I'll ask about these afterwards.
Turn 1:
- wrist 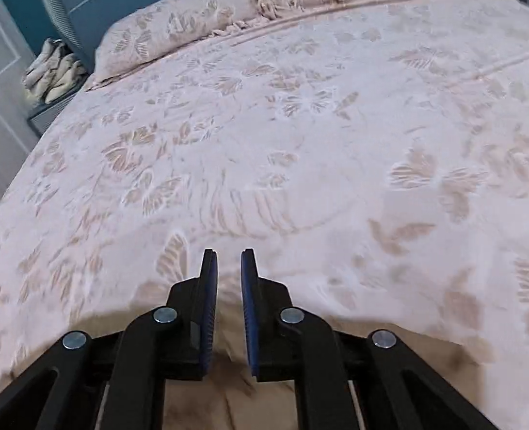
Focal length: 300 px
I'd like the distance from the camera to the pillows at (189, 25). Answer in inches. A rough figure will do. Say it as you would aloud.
Thirty-one inches.
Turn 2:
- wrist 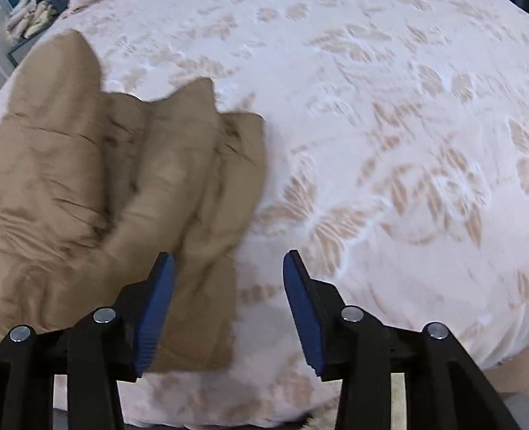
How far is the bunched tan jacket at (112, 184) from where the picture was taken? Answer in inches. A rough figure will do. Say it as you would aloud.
Eight inches.
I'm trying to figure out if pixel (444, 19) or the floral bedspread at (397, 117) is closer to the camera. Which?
The floral bedspread at (397, 117).
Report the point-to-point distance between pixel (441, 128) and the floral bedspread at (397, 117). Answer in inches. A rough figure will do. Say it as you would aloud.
Two inches.
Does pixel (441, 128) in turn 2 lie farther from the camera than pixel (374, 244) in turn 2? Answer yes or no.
Yes.
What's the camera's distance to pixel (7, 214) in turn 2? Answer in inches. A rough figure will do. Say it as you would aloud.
Six inches.
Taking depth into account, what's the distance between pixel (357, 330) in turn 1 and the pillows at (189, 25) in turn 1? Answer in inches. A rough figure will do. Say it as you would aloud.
Thirty-seven inches.
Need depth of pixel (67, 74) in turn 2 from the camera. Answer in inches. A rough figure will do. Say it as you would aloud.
Six inches.
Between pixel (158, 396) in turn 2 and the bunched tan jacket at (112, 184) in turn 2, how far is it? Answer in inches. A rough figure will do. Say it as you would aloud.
Eight inches.
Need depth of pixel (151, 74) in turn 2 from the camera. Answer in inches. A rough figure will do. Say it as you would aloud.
Eighteen inches.
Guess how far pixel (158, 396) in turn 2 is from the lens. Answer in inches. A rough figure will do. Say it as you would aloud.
Nine inches.
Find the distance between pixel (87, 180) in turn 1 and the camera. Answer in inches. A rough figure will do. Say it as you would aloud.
Twenty inches.
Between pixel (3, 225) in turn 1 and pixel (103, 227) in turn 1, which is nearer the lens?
Pixel (103, 227) in turn 1.
